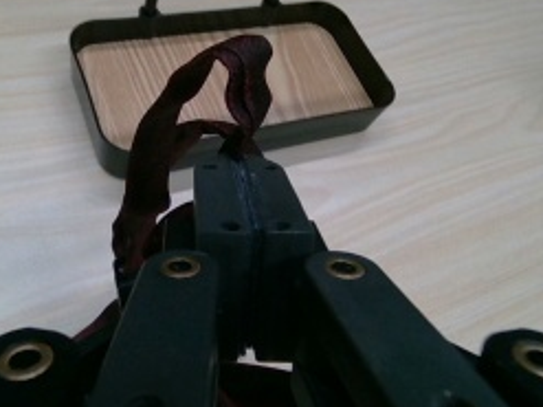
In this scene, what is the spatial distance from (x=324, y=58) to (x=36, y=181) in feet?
0.723

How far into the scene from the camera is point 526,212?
364 millimetres

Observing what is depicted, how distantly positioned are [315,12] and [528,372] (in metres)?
0.339

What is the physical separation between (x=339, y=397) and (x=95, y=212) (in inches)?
8.17

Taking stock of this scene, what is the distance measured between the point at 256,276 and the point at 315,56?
11.53 inches

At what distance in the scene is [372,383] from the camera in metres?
0.058

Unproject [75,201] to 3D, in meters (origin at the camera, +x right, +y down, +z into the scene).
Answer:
(-0.107, -0.001, 0.250)

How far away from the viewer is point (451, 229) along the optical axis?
33.2 centimetres

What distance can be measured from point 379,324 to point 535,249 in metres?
0.325

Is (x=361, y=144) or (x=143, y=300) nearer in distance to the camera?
(x=143, y=300)

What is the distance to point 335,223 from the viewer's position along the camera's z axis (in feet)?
0.991

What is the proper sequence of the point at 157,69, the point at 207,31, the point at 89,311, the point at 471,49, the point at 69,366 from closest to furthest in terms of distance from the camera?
the point at 69,366
the point at 89,311
the point at 157,69
the point at 207,31
the point at 471,49

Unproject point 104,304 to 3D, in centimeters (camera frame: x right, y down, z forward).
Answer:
(-8.4, 5.1, 23.1)

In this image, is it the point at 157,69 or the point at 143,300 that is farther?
the point at 157,69

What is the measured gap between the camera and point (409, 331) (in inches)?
2.61

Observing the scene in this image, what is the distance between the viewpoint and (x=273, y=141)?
0.989 ft

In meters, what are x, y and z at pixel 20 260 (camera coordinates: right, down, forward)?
(-0.126, 0.029, 0.225)

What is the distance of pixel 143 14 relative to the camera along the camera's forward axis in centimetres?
29.4

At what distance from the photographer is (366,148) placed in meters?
0.341

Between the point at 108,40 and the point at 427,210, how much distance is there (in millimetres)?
237

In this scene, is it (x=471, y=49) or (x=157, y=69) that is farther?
(x=471, y=49)

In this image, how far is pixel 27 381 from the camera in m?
0.054

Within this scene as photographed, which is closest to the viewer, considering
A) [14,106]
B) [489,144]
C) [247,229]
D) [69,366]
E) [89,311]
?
[69,366]
